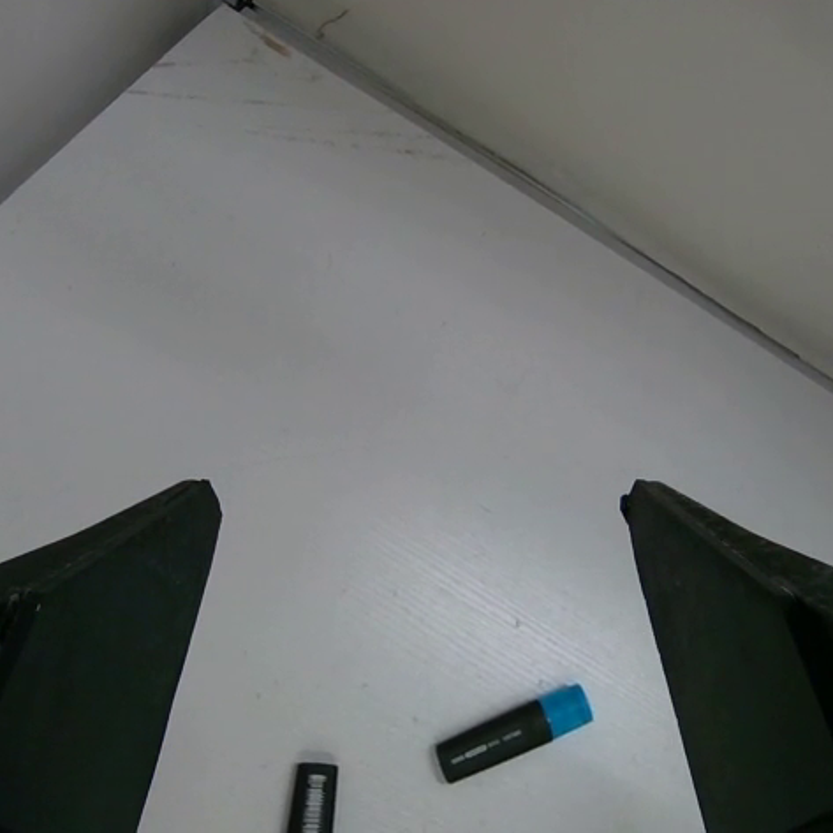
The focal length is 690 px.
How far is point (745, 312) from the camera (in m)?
0.64
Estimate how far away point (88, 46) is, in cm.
52.1
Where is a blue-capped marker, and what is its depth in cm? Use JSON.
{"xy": [532, 726], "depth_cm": 43.7}
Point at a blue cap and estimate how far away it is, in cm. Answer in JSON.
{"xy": [567, 708], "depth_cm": 44.7}
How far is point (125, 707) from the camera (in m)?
0.11
